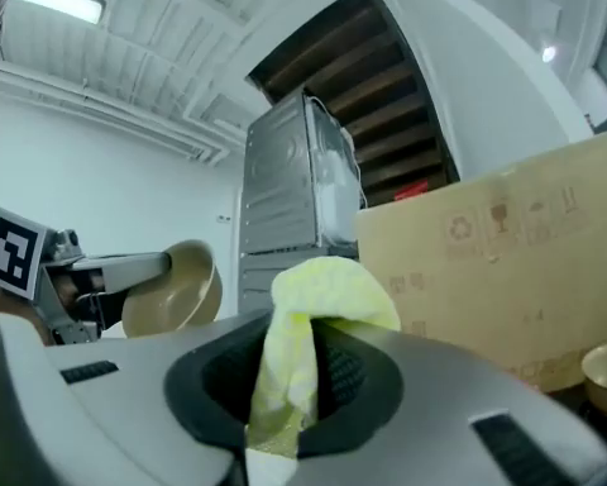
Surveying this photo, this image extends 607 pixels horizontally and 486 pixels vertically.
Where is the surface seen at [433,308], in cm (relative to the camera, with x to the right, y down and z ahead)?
(19.3, 10.2, 25.8)

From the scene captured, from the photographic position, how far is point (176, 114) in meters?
1.656

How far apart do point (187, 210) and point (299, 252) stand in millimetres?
1920

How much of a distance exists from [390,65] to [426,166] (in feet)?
3.063

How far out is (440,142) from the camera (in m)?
1.324

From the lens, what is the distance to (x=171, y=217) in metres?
1.862

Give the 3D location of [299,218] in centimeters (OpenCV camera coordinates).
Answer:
(-1.7, -9.6, 74.2)

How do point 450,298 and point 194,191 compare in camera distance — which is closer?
point 450,298

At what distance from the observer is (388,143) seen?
4.963 ft

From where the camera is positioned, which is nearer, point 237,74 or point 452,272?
point 452,272

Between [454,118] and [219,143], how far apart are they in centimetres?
236.4

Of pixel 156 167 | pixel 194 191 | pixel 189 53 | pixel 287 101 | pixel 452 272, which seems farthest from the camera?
pixel 194 191

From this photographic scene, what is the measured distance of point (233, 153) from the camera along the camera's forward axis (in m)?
2.294

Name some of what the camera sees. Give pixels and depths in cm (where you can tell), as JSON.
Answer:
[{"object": "bowl", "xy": [176, 289], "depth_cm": 19.3}, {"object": "cloth", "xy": [306, 337]}]

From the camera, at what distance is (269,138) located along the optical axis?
0.899 m

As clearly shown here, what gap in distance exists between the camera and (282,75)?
1.237 m

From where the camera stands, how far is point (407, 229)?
0.281 m

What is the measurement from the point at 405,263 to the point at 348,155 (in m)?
0.911
